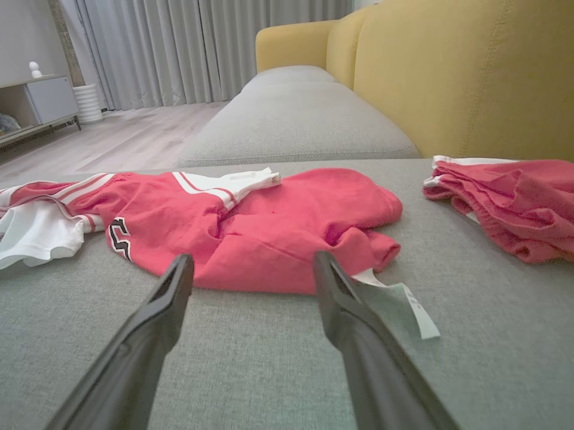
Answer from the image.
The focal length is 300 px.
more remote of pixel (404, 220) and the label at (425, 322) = pixel (404, 220)
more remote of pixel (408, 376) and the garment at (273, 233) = garment at (273, 233)
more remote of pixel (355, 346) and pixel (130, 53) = pixel (130, 53)
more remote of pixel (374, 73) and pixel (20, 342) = pixel (374, 73)
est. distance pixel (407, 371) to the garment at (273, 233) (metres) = 0.152
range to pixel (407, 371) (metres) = 0.064
